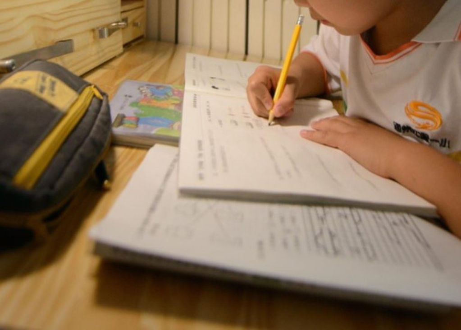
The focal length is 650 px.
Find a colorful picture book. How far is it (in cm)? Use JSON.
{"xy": [146, 113], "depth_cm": 74.3}
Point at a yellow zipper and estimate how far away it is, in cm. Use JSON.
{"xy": [54, 140], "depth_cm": 56.1}
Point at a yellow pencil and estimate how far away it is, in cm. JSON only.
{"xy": [286, 65], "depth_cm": 80.7}
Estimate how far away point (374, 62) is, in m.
0.84
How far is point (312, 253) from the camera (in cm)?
52.4
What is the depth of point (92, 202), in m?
0.59
